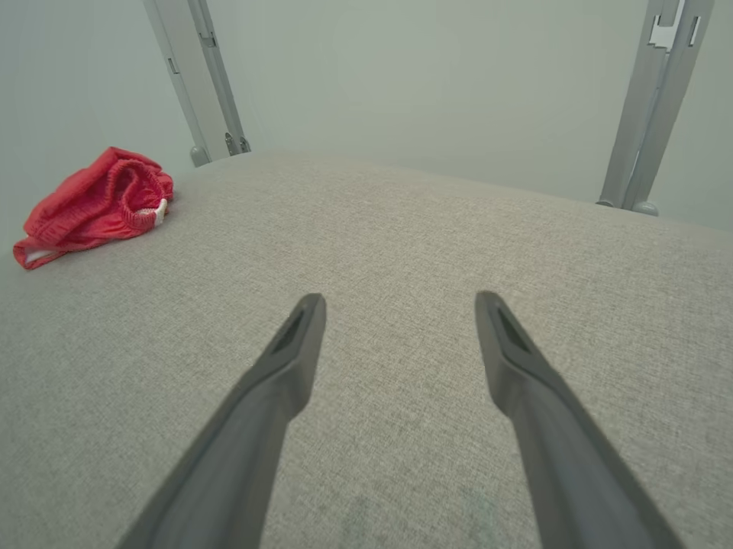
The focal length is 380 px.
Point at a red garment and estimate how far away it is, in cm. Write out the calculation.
Pixel: (98, 205)
Edge pixels: (65, 180), (110, 242)
Apparent size = √((110 − 65)² + (242 − 180)²) = 77 px
True size ≈ 7.4 cm
Distance from the camera = focal length × true size / apparent size = 380 × 7.4 / 77 = 36.5 cm
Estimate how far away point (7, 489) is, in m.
0.194
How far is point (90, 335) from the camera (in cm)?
26.9
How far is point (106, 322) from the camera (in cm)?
27.8
